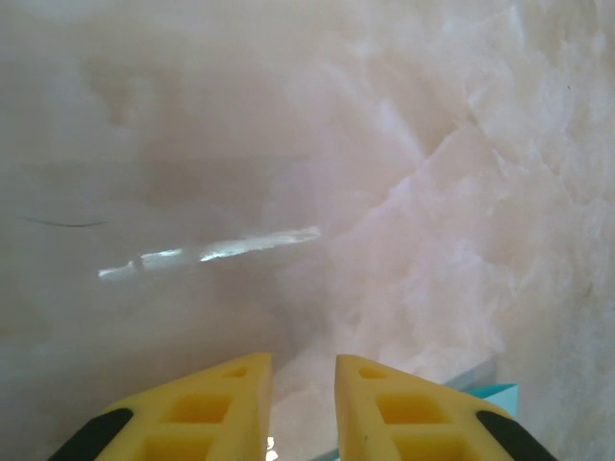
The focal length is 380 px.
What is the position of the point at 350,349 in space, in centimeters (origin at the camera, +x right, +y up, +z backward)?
(1.4, -3.4, -11.2)

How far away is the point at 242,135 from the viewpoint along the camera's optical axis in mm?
91

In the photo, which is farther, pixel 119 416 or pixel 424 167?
pixel 424 167

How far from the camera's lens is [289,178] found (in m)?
0.099

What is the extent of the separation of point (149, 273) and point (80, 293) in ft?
0.044

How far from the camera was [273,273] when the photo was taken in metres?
0.097

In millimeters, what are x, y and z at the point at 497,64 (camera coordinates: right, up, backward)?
(77, 66, -146)

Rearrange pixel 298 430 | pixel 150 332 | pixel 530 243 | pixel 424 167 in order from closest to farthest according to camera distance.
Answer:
pixel 150 332
pixel 298 430
pixel 424 167
pixel 530 243

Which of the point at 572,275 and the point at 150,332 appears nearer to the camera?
the point at 150,332

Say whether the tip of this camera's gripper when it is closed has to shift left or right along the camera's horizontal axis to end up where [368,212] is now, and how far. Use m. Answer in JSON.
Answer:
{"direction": "right", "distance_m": 0.019}

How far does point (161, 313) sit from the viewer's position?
8.3 cm

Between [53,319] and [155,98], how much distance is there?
49 millimetres

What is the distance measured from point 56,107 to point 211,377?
61 mm

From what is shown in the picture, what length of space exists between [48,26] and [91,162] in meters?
0.026

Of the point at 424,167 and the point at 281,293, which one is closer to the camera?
the point at 281,293

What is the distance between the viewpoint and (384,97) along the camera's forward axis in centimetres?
11.5

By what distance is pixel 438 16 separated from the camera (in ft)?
0.417

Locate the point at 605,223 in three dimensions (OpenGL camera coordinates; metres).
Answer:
(0.169, 0.006, -0.208)

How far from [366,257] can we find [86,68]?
0.084m

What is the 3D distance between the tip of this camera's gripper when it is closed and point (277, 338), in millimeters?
11

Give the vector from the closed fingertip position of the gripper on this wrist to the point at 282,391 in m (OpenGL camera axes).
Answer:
(-0.006, -0.007, -0.006)

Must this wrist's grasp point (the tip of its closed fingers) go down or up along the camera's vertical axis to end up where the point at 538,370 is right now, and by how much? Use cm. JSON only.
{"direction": "down", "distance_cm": 2.9}

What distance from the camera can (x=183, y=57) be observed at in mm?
83

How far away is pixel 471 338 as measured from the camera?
143mm

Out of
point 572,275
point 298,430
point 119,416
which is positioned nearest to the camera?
point 119,416

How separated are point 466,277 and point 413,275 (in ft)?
0.095

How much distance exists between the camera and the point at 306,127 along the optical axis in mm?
101
